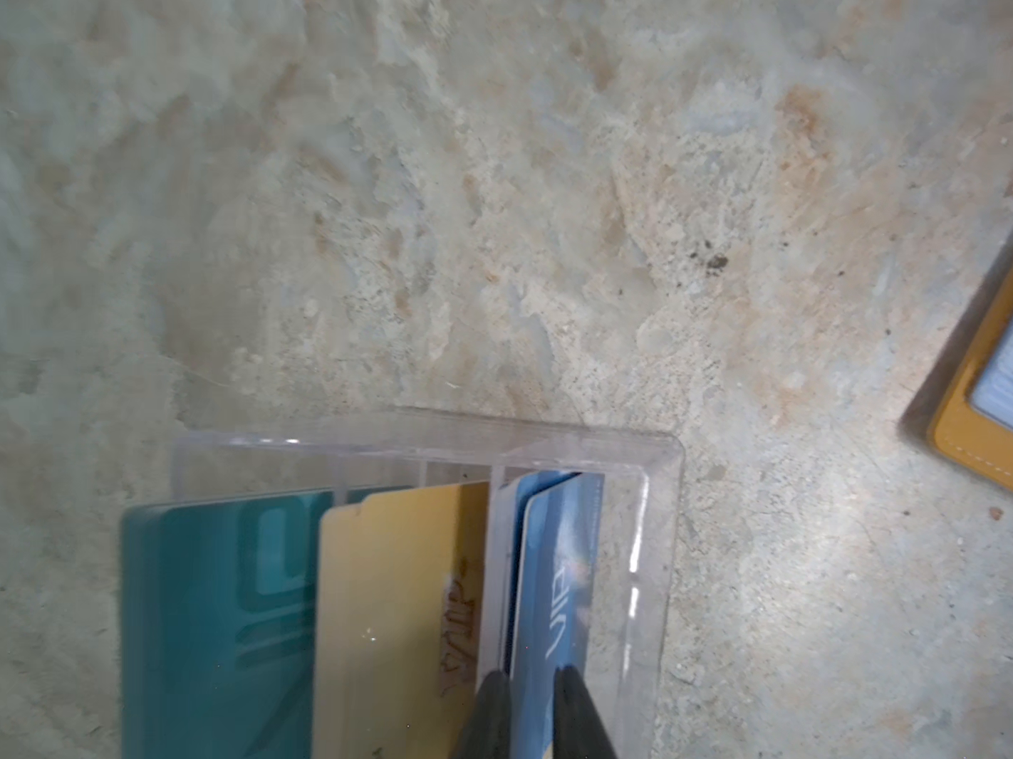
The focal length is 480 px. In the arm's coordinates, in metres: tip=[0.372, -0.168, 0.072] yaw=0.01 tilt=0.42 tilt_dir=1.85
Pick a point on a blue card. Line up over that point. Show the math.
Blue card: pixel (551, 619)
Spot straight below the gripper: (534, 650)
Error right in the picture ≈ 0.004 m
Error up in the picture ≈ 0.004 m
Picture right, in the arm's axes = (cos(yaw), sin(yaw)) = (cos(0.01), sin(0.01)) = (1.000, 0.010)
Picture up, in the arm's axes = (-sin(yaw), cos(yaw)) = (-0.010, 1.000)
Move = error right × picture right + error up × picture up = 0.004 × (1.000, 0.010) + 0.004 × (-0.010, 1.000) = (0.004, 0.004) m
Target = tip + move = (0.372, -0.168) + (0.004, 0.004) = (0.376, -0.164) m
Distance to move = √(0.004² + 0.004²) = 0.006 m
Lined up before the move (within 0.02 m)? 0.006 < 0.02, so yes
